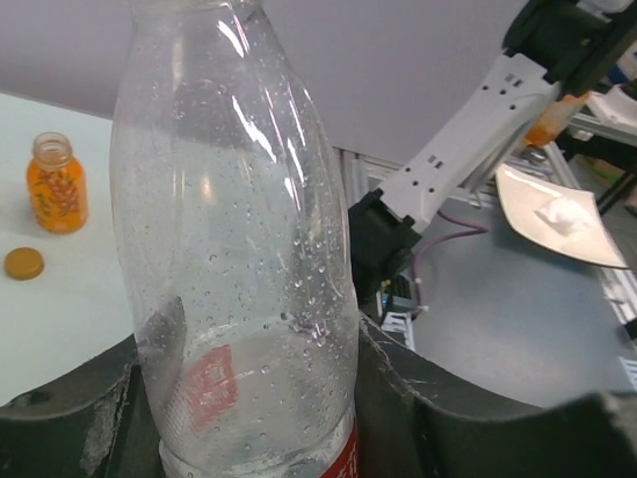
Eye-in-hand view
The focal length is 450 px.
Q1. Depth reading at the short orange bottle at (55, 174)?
A1. 49.3 cm

Q2. From the image, estimate how long the short orange bottle at (55, 174) really is.
A2. 12.1 cm

